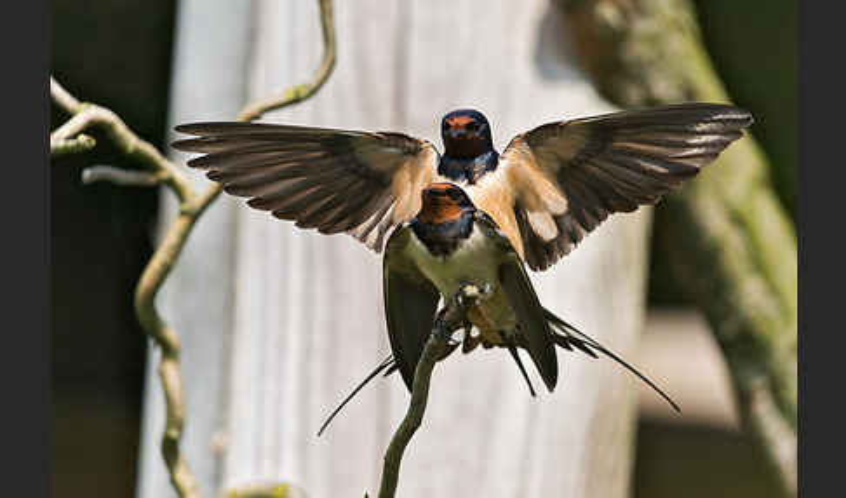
Of the spot at pixel (293, 274) and the spot at pixel (361, 150), which has the smaller depth?
The spot at pixel (361, 150) is nearer.
What is the depth value of the swallow @ (496, 181)? No need to be exact.
The swallow @ (496, 181) sits about 1.1m away.
Distance of the spot at pixel (382, 63) from the lens? No need to be exact.
1.5m or so.
Depth reading at the spot at pixel (225, 312)? No need to be exact.
The camera is 1.5m from the spot at pixel (225, 312).
